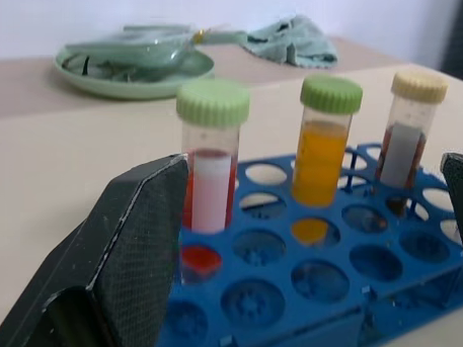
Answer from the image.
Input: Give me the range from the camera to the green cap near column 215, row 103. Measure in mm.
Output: It's about 173 millimeters away.
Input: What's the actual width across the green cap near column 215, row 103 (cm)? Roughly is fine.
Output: 3 centimeters
